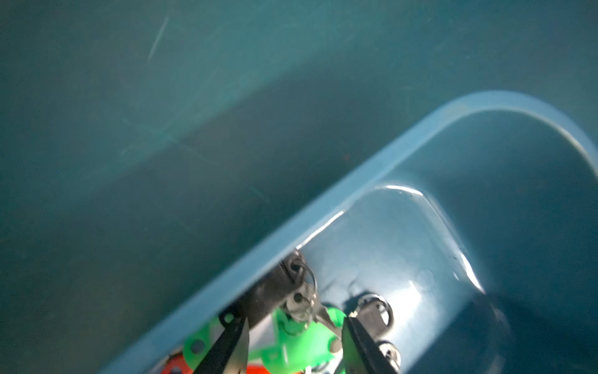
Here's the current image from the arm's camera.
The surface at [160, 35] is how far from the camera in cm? approx. 10.7 centimeters
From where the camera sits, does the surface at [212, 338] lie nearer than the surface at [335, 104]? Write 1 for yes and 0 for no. 1
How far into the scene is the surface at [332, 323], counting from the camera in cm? approx. 11.1 centimeters
